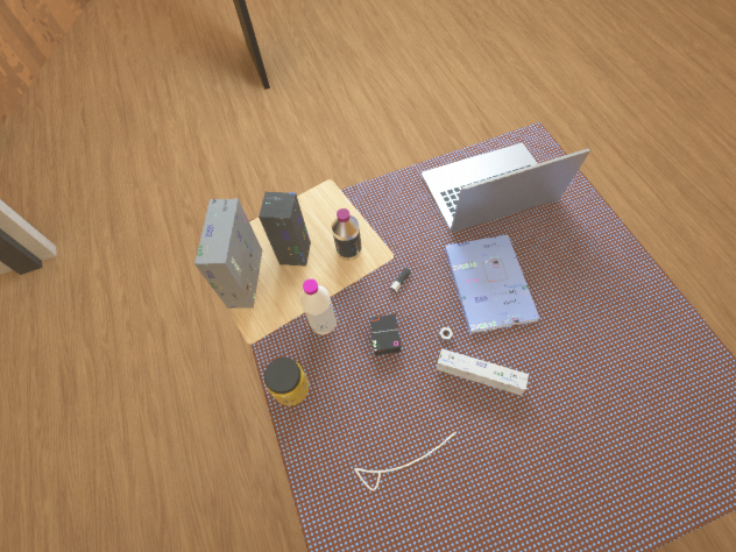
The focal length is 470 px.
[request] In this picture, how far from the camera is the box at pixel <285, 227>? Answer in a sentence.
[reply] The distance between the lens and the box at pixel <285, 227> is 101.3 cm.
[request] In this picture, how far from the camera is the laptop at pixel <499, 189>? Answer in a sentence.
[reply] The distance between the lens and the laptop at pixel <499, 189> is 105.0 cm.
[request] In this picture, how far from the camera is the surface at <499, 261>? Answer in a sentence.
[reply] The distance between the lens and the surface at <499, 261> is 111.1 cm.
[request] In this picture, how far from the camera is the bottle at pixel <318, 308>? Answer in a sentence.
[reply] The distance between the lens and the bottle at pixel <318, 308> is 95.1 cm.
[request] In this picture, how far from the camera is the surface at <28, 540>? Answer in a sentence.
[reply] The distance between the lens and the surface at <28, 540> is 169.9 cm.
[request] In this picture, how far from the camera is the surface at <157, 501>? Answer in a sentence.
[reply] The distance between the lens and the surface at <157, 501> is 173.9 cm.
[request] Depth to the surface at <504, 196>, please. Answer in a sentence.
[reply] The surface at <504, 196> lies at roughly 109.1 cm from the camera.
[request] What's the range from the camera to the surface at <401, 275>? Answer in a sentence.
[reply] Relative to the camera, the surface at <401, 275> sits at a depth of 110.8 cm.
